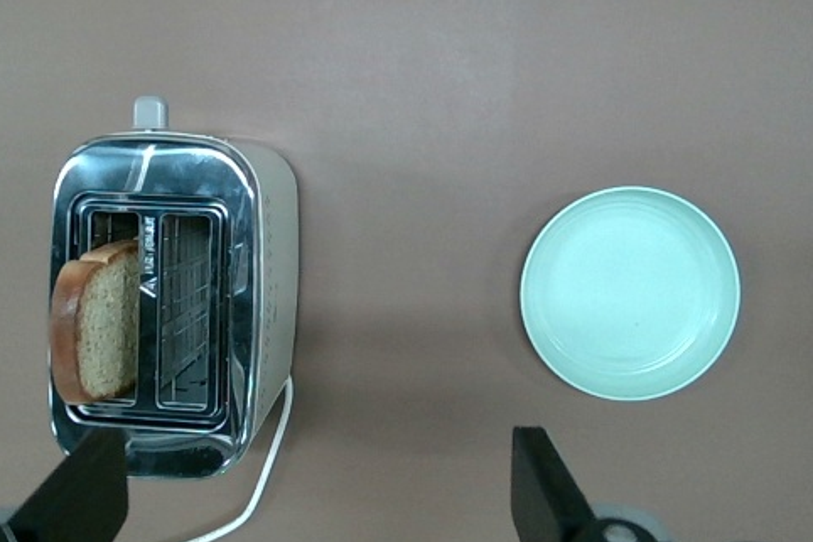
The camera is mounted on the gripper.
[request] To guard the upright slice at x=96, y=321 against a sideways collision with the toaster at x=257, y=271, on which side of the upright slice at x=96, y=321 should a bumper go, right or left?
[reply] Right
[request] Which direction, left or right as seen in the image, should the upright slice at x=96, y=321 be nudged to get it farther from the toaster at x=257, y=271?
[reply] Left
